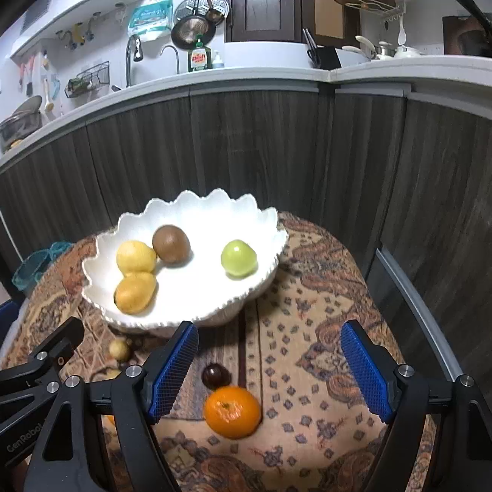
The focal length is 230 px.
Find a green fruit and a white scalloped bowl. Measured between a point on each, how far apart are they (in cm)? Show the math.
Green fruit: pixel (238, 258), depth ~ 29.2 cm
White scalloped bowl: pixel (196, 293), depth ~ 29.8 cm
Offset across the image ~ 7.3 cm
Depth offset = 29.8 - 29.2 = 0.6 cm
Total distance = sqrt(offset across the image**2 + depth offset**2) = sqrt(7.3**2 + 0.6**2) = 7.3 cm
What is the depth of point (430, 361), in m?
0.301
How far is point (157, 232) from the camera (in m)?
0.322
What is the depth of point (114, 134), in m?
0.580
